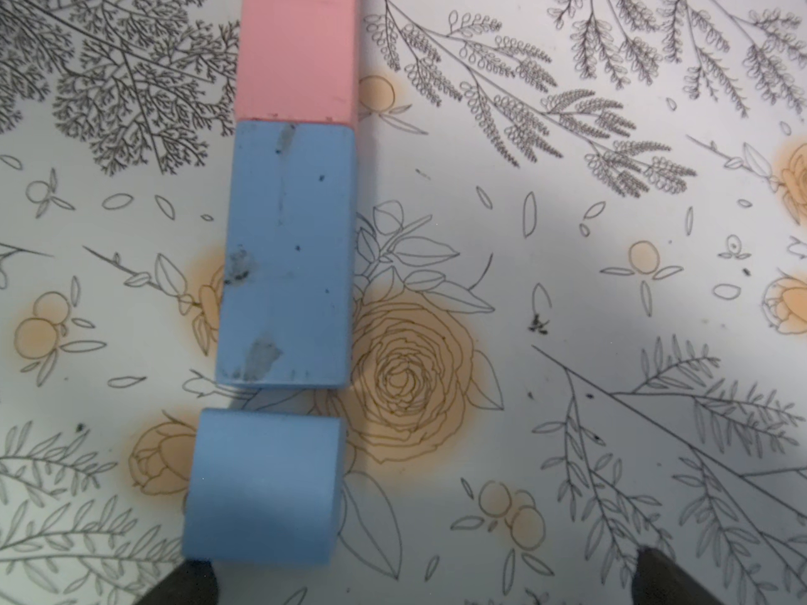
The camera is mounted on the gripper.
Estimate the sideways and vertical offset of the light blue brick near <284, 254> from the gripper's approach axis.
0.034 m left, 0.058 m up
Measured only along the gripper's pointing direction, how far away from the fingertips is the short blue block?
Approximately 0.006 m
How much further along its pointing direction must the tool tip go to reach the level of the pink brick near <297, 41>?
Approximately 0.070 m
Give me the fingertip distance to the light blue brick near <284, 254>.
Approximately 0.077 m
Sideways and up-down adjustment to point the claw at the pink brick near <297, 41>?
0.034 m left, 0.103 m up
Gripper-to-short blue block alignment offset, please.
0.035 m left, 0.018 m up
